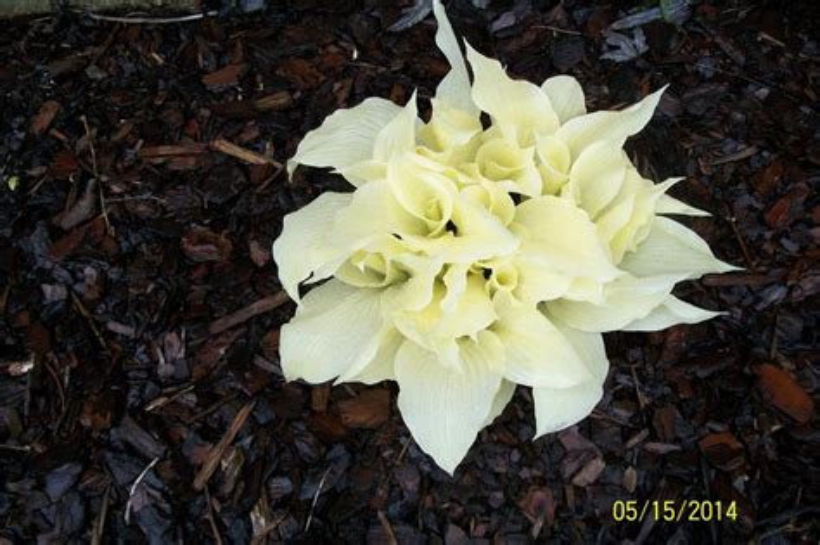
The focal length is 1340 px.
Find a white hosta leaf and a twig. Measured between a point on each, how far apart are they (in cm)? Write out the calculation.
White hosta leaf: at (616, 303), depth: about 88.5 cm
Twig: at (153, 19), depth: about 122.3 cm
Offset in the image plane: about 44.9 cm
Depth offset = 122.3 - 88.5 = 33.8 cm
Distance = sqrt(offset in the image plane^2 + depth offset^2) = sqrt(44.9^2 + 33.8^2) = 56.2 cm
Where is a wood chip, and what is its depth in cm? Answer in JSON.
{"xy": [222, 447], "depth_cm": 105.4}
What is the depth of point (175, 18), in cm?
122.2
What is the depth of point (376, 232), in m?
0.87
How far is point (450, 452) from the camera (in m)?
0.88
